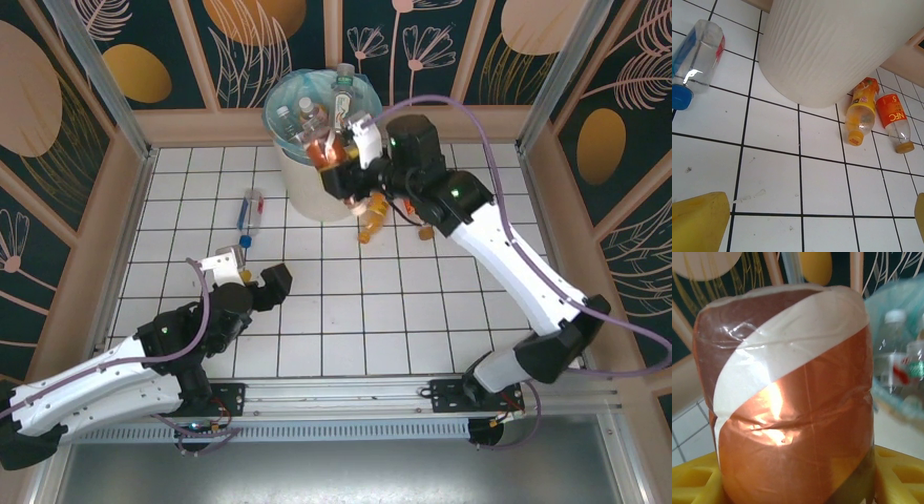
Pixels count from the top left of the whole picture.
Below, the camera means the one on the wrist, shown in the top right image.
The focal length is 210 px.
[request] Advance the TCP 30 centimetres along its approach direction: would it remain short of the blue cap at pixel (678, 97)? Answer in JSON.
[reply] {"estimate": false}
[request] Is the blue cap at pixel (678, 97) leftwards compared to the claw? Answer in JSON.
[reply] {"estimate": true}
